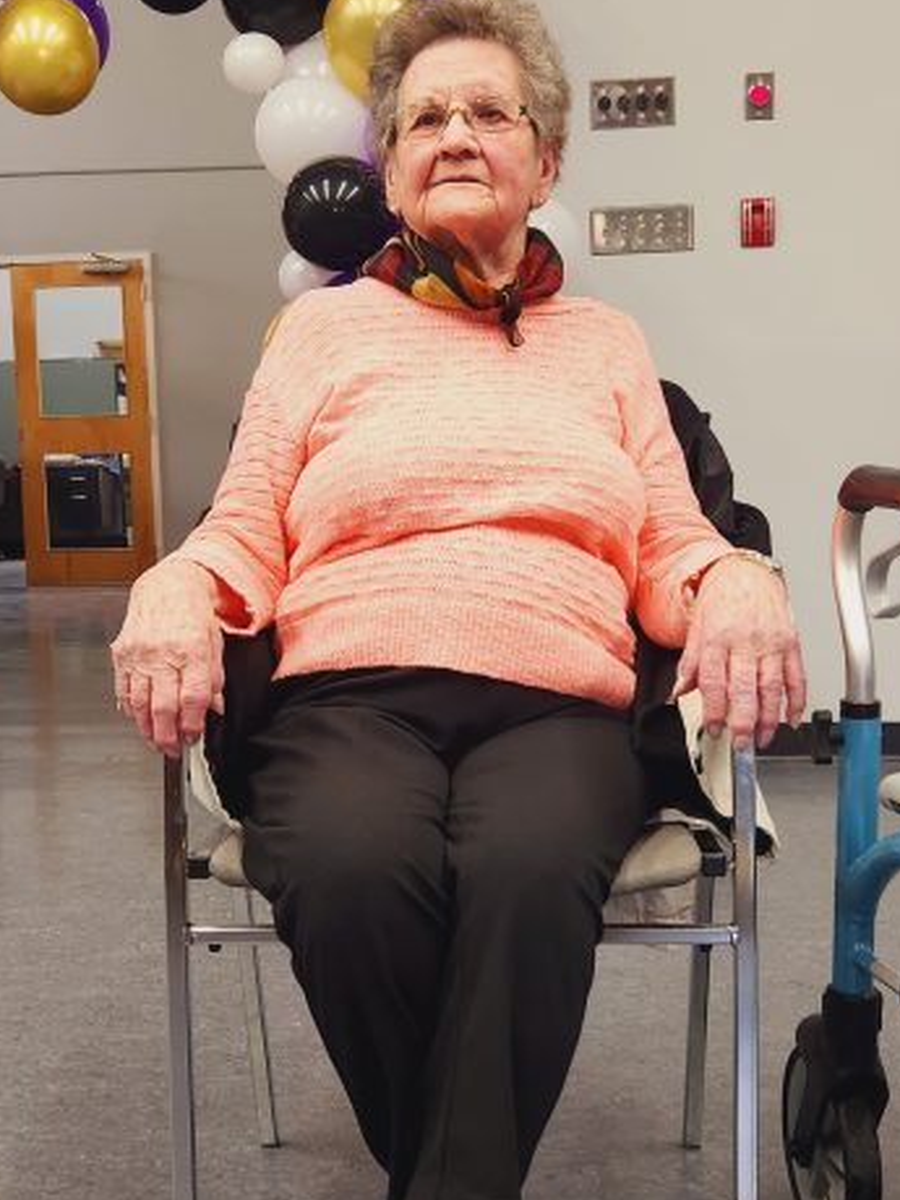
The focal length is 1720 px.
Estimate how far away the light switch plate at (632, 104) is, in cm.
381.1
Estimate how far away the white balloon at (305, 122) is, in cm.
335.4
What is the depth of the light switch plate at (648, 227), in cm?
382.8
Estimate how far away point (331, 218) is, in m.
3.285
